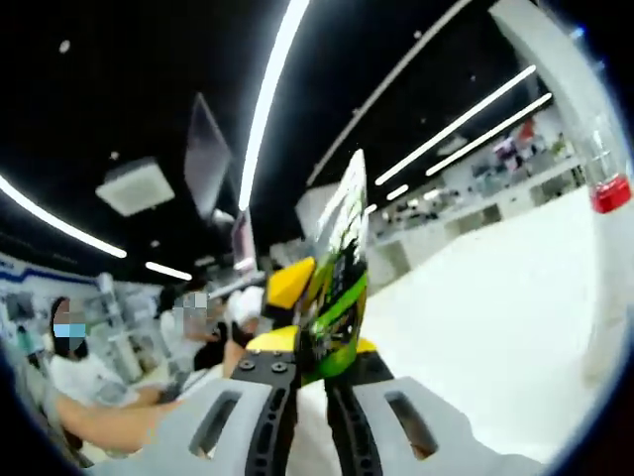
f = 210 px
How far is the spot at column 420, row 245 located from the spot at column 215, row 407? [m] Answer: ~2.919 m
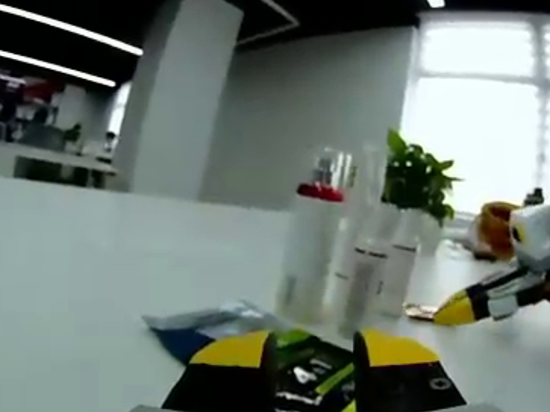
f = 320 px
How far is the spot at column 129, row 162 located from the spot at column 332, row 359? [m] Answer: ~2.693 m
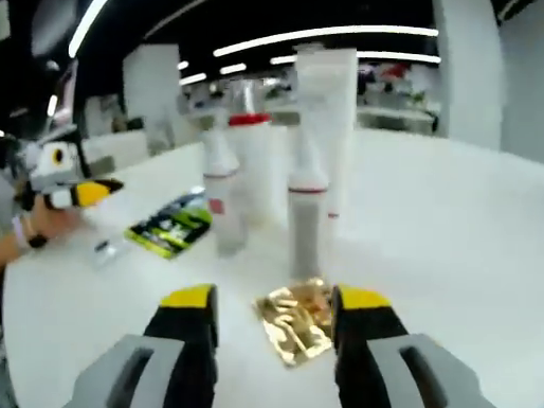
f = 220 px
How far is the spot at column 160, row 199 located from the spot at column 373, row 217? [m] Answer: ~0.376 m
